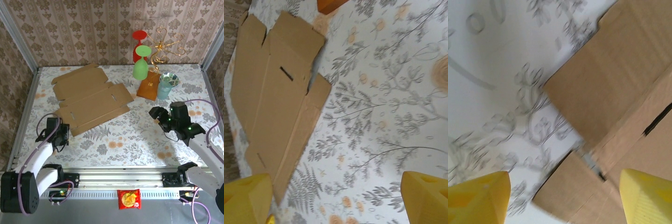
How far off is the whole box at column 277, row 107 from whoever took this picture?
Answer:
Approx. 422 millimetres.
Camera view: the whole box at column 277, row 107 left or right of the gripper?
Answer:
Left.
